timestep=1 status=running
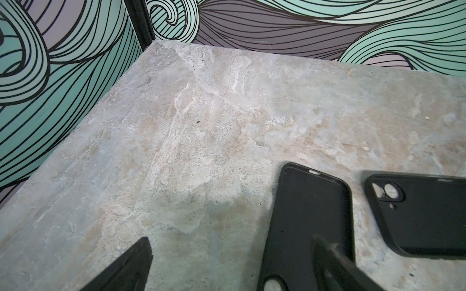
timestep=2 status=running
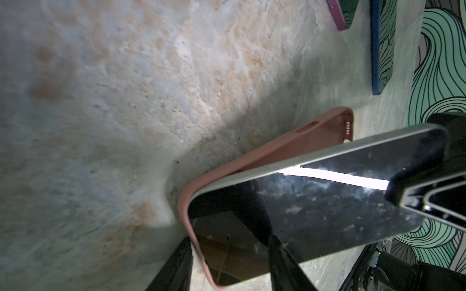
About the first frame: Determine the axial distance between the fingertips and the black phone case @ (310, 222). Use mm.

52 mm

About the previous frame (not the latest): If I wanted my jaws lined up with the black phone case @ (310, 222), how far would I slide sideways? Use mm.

81 mm right

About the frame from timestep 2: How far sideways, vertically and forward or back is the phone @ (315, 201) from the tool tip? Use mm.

48 mm right / 23 mm up / 7 mm forward

